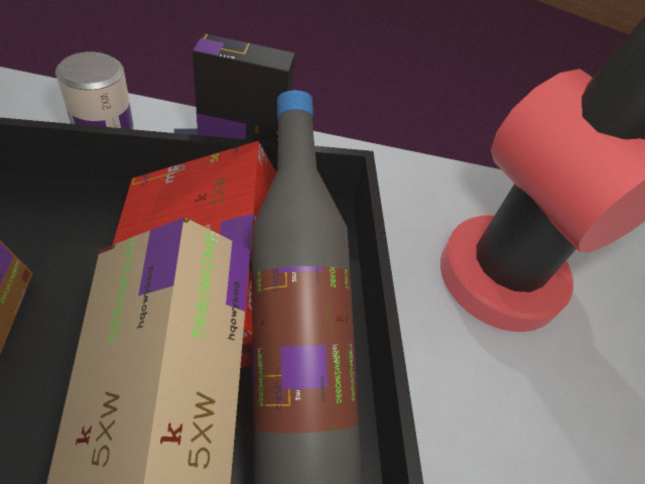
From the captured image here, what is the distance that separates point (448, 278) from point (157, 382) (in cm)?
35.8

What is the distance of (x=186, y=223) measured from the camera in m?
0.318

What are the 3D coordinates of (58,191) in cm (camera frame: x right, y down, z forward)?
(-29.8, -5.8, 56.0)

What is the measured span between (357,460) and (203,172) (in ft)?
0.967

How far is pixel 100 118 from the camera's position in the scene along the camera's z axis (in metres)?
0.529

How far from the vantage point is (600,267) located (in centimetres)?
61.2

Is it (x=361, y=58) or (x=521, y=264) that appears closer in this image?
(x=521, y=264)

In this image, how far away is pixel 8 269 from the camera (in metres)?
0.449

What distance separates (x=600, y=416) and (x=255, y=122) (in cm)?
46.4

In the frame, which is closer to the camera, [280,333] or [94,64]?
[280,333]

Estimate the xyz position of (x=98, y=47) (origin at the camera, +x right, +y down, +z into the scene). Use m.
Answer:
(-0.912, -0.789, 2.012)

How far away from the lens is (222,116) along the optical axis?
545 mm

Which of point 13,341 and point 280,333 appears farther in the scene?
point 13,341

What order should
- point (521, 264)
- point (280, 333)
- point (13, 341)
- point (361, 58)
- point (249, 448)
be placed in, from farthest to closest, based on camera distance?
point (361, 58) > point (521, 264) > point (13, 341) > point (249, 448) > point (280, 333)

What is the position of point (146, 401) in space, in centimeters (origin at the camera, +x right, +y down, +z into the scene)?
(-9.7, 8.8, 27.4)

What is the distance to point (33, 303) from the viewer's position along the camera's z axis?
18.52 inches

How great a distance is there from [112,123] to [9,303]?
0.702 ft

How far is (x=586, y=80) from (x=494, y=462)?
0.342m

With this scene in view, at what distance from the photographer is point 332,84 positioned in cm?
209.3

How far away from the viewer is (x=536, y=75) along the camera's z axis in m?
2.394

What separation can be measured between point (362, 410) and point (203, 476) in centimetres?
19.9

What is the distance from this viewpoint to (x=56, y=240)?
1.699ft

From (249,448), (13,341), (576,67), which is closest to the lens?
(249,448)
